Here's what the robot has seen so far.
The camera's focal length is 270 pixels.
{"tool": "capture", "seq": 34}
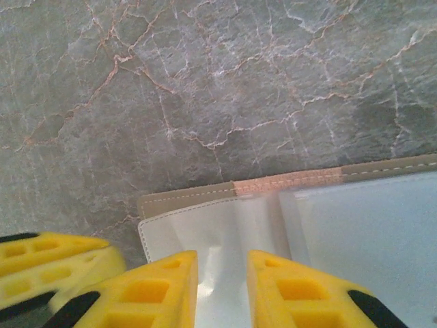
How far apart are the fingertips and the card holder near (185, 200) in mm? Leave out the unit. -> 49
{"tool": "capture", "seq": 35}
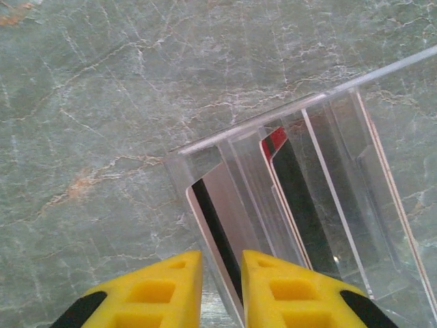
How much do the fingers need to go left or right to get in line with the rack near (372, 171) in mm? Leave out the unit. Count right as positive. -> 85
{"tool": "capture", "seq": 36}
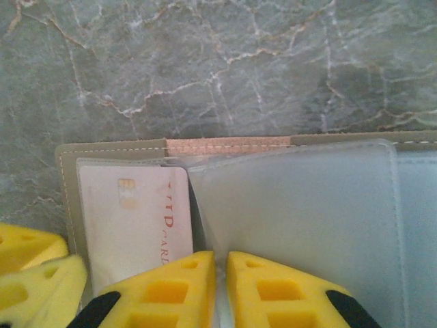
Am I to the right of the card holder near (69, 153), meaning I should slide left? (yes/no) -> yes
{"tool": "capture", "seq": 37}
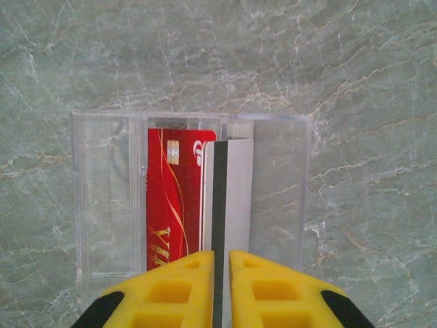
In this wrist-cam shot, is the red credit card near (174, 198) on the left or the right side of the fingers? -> left
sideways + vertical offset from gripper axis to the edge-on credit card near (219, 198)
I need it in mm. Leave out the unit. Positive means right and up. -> (-1, 4)
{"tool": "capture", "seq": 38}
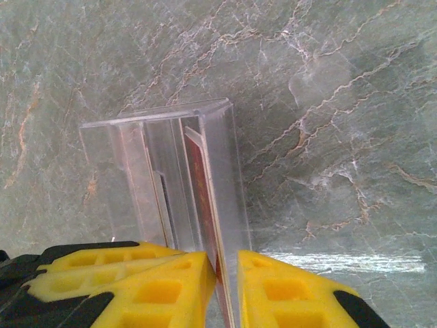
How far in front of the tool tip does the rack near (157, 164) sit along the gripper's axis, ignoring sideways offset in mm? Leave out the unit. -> 104
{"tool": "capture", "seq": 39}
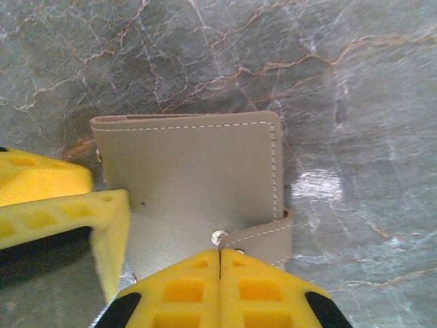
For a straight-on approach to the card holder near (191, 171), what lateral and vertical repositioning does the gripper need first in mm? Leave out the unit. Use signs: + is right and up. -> (-12, 24)
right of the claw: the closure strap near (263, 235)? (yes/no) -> yes
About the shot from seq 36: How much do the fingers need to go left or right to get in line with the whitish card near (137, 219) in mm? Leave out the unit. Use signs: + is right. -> -33
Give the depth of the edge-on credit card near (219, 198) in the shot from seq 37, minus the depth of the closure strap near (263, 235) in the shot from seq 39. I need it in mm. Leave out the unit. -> 20
